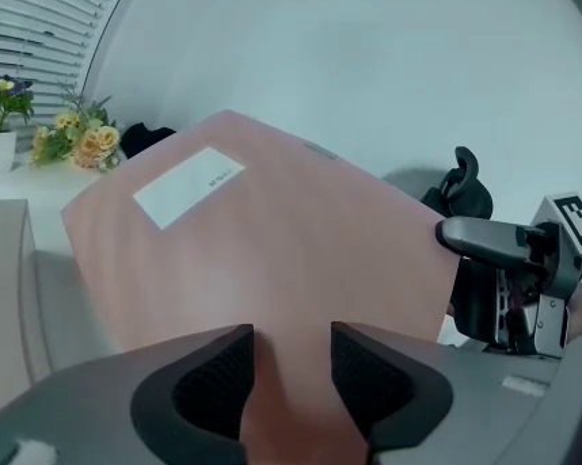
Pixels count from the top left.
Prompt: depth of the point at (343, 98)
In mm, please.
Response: 518 mm

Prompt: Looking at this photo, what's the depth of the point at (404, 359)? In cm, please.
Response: 6.1 cm

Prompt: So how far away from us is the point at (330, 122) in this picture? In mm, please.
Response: 550 mm

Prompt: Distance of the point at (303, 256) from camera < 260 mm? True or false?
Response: true

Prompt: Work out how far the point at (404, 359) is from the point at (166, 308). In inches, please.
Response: 5.0 in

